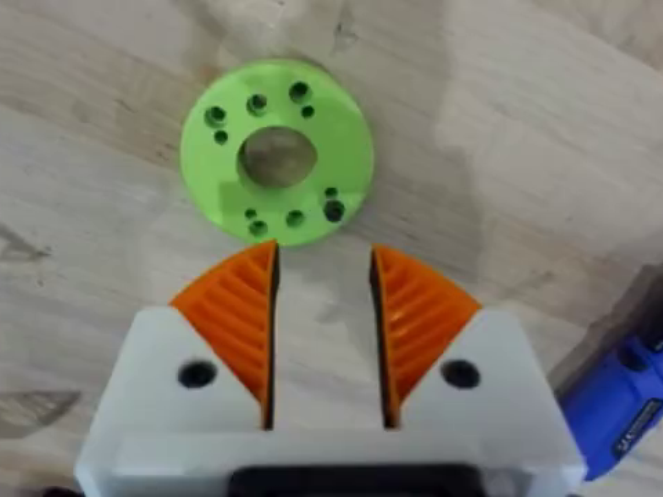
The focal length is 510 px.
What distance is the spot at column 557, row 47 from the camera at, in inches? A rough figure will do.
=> Its depth is about 9 in.
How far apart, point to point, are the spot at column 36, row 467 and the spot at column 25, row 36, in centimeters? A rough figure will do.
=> Just about 29 cm.
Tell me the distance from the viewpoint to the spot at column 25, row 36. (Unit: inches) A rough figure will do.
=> About 8 in.
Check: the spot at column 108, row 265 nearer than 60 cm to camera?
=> Yes
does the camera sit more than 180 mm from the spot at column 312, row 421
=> Yes
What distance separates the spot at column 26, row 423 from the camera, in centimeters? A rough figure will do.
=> About 33 cm from the camera.
